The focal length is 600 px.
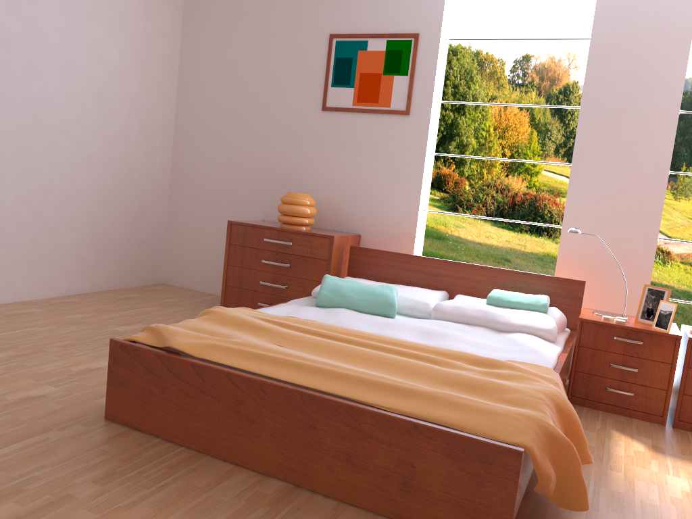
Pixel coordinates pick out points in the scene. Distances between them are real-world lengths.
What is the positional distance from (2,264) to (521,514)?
3.22 meters

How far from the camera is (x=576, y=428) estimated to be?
75.0 inches

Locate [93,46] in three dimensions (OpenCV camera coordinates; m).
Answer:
(-1.66, -1.40, 3.94)

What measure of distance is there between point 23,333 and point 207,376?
1.65 meters

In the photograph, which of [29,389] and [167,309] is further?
[167,309]

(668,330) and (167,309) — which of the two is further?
(167,309)

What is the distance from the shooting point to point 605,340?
2.84 meters

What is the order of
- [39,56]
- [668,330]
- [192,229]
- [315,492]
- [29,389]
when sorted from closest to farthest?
1. [315,492]
2. [29,389]
3. [668,330]
4. [39,56]
5. [192,229]

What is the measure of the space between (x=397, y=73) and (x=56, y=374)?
2.69 metres

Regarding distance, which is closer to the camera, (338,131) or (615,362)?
(615,362)

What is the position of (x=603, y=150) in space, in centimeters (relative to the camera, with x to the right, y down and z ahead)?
(148, -63, 343)

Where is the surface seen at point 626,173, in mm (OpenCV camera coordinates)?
(1588, -487, 3390)

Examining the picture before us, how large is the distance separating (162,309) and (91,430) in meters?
1.96

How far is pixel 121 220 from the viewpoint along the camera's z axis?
14.4 feet

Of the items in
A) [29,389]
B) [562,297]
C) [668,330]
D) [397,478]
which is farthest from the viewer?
[562,297]

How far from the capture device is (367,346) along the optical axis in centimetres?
224

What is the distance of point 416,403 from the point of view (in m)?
1.74

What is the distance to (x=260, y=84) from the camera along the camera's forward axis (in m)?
4.38

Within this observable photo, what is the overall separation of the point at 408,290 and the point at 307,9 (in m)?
2.17

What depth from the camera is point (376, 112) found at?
3.99m

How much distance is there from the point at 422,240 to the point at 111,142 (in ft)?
7.43

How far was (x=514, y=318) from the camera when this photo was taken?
293 cm

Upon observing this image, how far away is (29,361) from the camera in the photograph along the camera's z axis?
265cm
